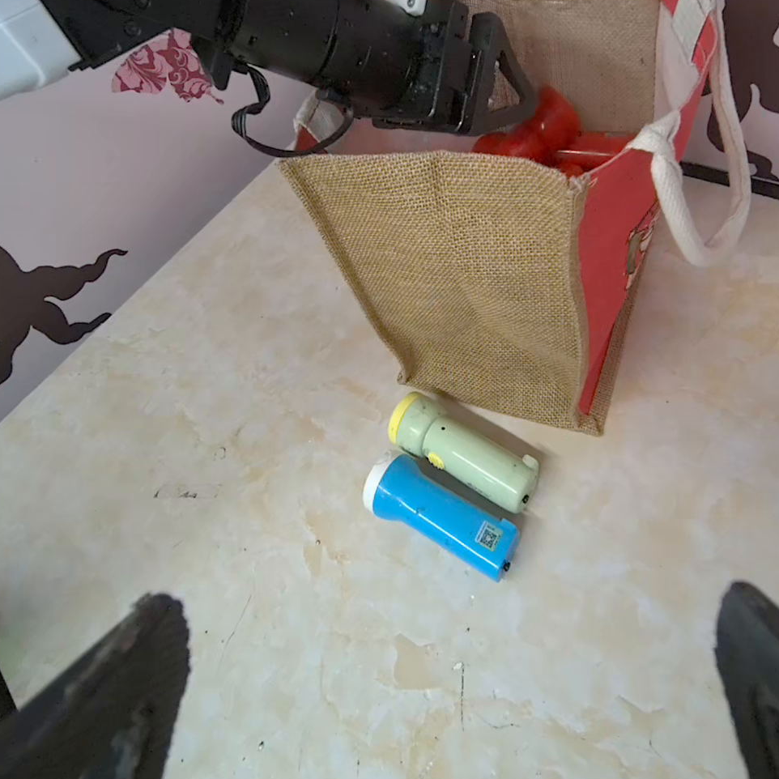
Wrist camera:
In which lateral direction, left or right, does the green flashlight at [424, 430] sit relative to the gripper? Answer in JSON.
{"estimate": "left"}

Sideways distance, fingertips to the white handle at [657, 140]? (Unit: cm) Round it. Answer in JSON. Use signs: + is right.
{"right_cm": 10}

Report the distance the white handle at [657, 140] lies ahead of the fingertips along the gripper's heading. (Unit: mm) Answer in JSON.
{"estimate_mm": 207}

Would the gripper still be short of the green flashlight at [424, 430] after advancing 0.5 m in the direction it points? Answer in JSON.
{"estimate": false}

